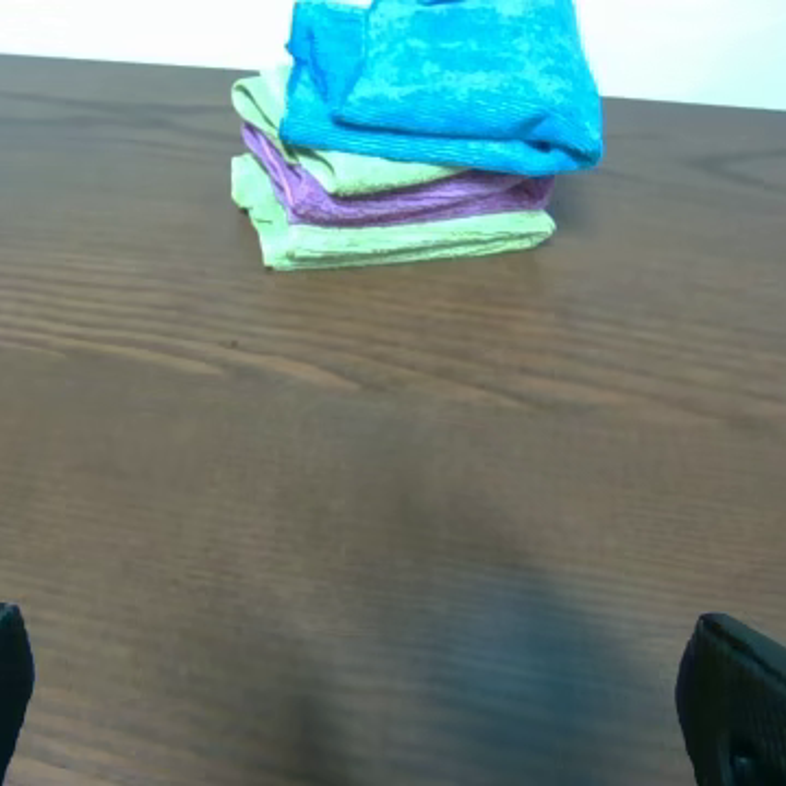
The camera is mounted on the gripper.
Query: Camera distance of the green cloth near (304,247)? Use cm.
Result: 36
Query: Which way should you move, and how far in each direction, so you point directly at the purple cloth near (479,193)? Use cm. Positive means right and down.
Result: [7, -1]
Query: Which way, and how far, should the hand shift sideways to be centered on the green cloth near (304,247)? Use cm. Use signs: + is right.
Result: -2
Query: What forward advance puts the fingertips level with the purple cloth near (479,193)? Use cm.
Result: 30
